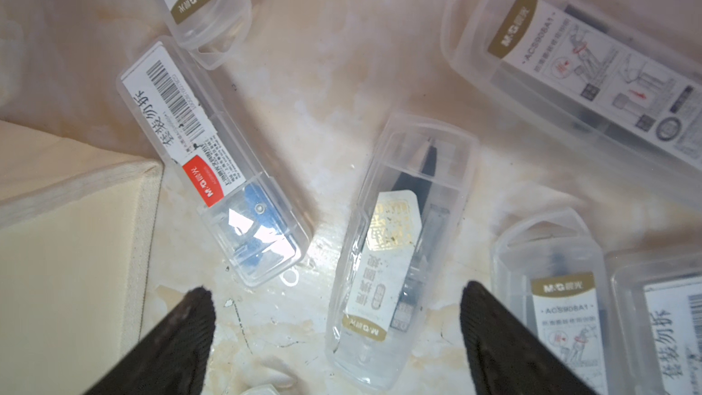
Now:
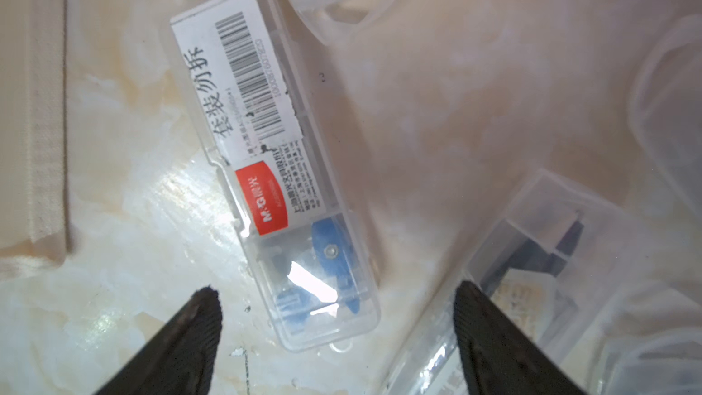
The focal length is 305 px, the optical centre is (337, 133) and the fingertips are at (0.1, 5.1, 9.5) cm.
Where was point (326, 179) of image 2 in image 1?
[241, 157]
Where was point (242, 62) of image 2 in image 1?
[168, 92]
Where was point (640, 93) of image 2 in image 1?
[445, 35]
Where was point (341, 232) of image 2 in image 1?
[261, 192]
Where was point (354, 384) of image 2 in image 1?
[315, 313]
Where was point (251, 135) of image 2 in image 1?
[185, 139]
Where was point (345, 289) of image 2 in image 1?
[278, 235]
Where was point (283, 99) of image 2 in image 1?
[198, 110]
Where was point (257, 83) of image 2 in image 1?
[180, 103]
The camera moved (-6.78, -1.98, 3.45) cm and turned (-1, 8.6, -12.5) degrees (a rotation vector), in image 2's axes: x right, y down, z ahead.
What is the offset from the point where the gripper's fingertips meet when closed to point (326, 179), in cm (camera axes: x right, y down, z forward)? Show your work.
Same point in image 1: (241, 157)
Lens distortion: small
With the camera's turn undone = (241, 157) rotated by (1, -8.6, 12.5) degrees = (186, 125)
Disparity in x = 186 - 326 = -140 px
Pixels from centre = 186 - 337 = -151 px
Depth = (focal length * move right - pixels from centre * move ahead) / disparity = (305 * (-6.78) - (-151) * 3.45) / (-140) = (-2067.9 - (-520.95)) / (-140) = -1546.95 / (-140) = 11.0 cm
Right of the camera = (x - centre x) * depth / focal length = (326 - 337) * 11.0 / 305 = -0.4 cm
Down from the camera = (y - centre y) * depth / focal length = (179 - 133) * 11.0 / 305 = 1.7 cm
Offset = (right, down, depth) - fingertips = (-0.4, 1.7, 11.0) - (0.1, 5.1, 9.5) = (-0.5, -3.4, 1.5) cm
Between the fingers? no
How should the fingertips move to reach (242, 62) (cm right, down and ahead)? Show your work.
Same point in image 1: (168, 92)
Lens distortion: small
With the camera's turn undone = (168, 92) rotated by (1, -8.6, 12.5) degrees = (117, 37)
Disparity in x = 117 - 242 = -125 px
Pixels from centre = 117 - 337 = -220 px
Depth = (focal length * move right - pixels from centre * move ahead) / disparity = (305 * (-6.78) - (-220) * 3.45) / (-125) = (-2067.9 - (-759)) / (-125) = -1308.9 / (-125) = 10.5 cm
Right of the camera = (x - centre x) * depth / focal length = (242 - 337) * 10.5 / 305 = -3.3 cm
Down from the camera = (y - centre y) * depth / focal length = (62 - 133) * 10.5 / 305 = -2.4 cm
Offset = (right, down, depth) - fingertips = (-3.3, -2.4, 10.5) - (0.1, 5.1, 9.5) = (-3.4, -7.5, 1.0) cm
Between the fingers? no
